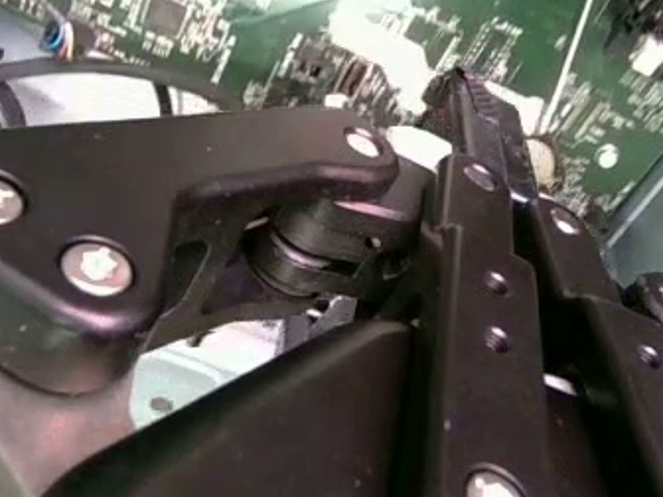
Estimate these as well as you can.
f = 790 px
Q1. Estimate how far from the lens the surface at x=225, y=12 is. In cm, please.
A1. It's roughly 23.9 centimeters from the lens.

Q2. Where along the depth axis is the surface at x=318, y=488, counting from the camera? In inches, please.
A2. Maybe 2.8 inches.

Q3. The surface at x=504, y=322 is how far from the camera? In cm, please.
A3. Its depth is about 9.0 centimeters.

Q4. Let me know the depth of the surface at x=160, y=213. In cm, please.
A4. 8.6 centimeters from the camera.

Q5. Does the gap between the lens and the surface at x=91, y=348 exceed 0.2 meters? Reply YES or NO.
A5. NO

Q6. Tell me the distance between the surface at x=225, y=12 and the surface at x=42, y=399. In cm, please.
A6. It's about 18.4 centimeters.

